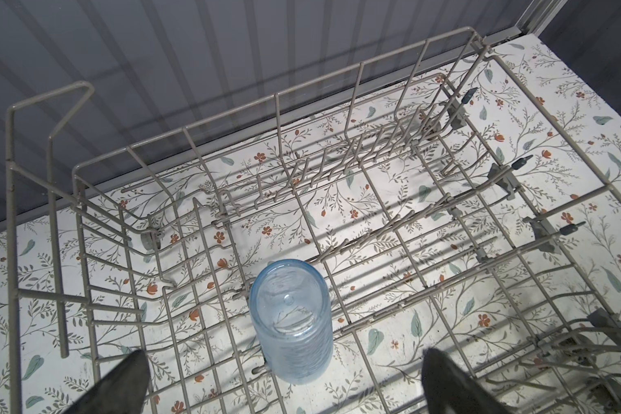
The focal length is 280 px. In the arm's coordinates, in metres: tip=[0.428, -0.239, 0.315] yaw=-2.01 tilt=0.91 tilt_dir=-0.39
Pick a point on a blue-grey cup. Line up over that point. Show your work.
Blue-grey cup: pixel (290, 327)
Spot straight below the gripper: (292, 356)
Error right in the image ≈ -0.001 m
Error up in the image ≈ 0.018 m
Image right, in the arm's axes = (cos(yaw), sin(yaw)) = (cos(-2.01), sin(-2.01)) = (-0.425, -0.905)
Image up, in the arm's axes = (-sin(yaw), cos(yaw)) = (0.905, -0.425)
Move = error right × image right + error up × image up = -0.001 × (-0.425, -0.905) + 0.018 × (0.905, -0.425) = (0.017, -0.007) m
Goal = tip + move = (0.428, -0.239) + (0.017, -0.007) = (0.445, -0.246) m
Distance to move = √(0.017² + (-0.007)²) = 0.018 m
Lined up before moving (within 0.02 m)? 0.018 < 0.02, so yes
